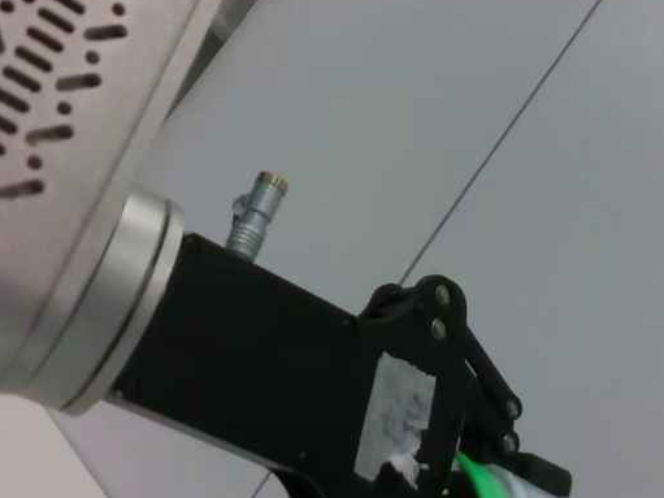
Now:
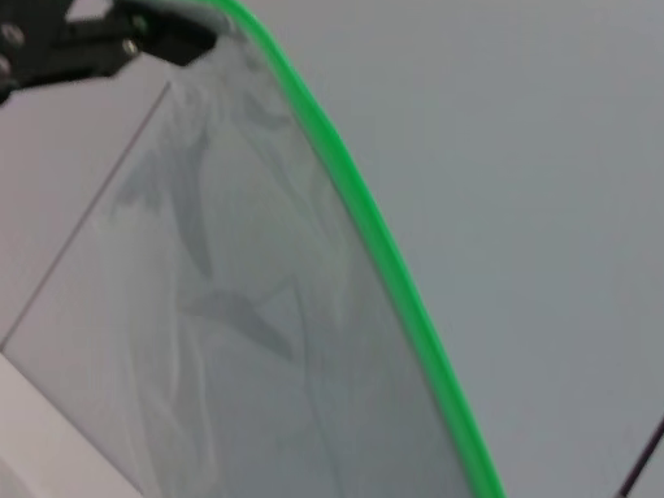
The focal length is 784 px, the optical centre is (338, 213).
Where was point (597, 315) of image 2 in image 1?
out of view
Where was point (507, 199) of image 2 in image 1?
out of view
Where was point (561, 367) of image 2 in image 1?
out of view
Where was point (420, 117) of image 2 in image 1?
[659, 396]
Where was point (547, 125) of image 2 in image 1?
out of view
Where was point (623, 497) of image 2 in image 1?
out of view
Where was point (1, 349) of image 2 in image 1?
out of view
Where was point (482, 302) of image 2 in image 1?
out of view
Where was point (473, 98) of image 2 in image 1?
out of view
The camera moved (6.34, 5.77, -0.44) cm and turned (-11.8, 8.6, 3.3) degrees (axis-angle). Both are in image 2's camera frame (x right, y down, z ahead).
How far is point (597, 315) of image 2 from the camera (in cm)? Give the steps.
Match in image 1: out of view, so can't triangulate
Estimated depth ≈ 40.5 cm
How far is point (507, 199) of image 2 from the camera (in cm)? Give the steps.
Match in image 1: out of view, so can't triangulate
Estimated depth ≈ 44.6 cm
